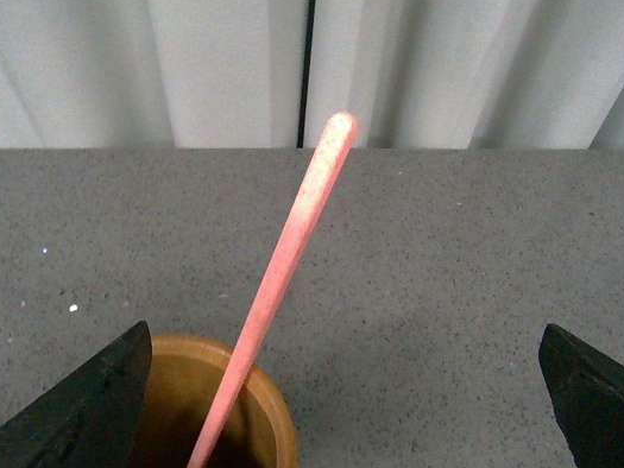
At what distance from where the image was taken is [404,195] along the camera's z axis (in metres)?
0.42

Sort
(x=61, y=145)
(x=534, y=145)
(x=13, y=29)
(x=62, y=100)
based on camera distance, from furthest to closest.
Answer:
(x=534, y=145) → (x=61, y=145) → (x=62, y=100) → (x=13, y=29)

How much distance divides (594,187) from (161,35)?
16.35 inches

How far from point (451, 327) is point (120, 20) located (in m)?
0.36

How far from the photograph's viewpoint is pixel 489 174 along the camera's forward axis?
45.7 centimetres

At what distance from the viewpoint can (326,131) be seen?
0.12 meters

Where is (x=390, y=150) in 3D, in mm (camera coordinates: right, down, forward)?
(78, -83, 473)

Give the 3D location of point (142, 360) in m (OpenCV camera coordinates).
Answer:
(-0.034, 0.026, 0.095)

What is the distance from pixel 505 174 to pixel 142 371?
1.423 feet

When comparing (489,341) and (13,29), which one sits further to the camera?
(13,29)

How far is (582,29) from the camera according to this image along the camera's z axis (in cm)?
42.9

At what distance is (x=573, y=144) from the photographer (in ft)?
1.64

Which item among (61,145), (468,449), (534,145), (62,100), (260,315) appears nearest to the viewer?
(260,315)

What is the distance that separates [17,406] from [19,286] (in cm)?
9.3

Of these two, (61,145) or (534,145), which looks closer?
(61,145)

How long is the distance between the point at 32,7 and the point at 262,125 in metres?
0.20

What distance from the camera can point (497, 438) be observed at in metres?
0.27

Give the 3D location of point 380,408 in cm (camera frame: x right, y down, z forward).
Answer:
(4.0, 10.2, 27.9)

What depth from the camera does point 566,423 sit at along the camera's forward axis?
0.09 metres

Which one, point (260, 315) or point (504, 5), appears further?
point (504, 5)

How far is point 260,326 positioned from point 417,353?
0.20m

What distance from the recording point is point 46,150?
435 mm

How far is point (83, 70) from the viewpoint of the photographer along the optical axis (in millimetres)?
403
